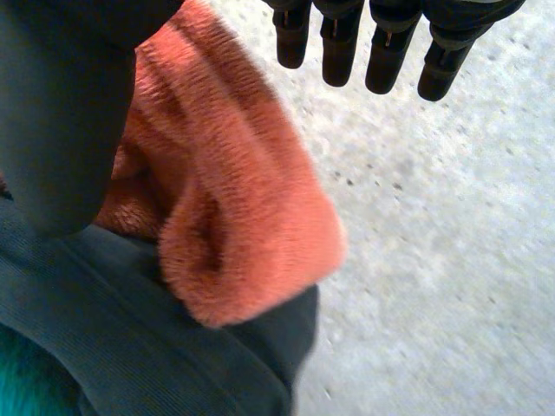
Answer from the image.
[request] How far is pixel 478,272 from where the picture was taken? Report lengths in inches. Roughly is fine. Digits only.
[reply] 21
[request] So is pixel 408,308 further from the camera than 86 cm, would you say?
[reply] No.
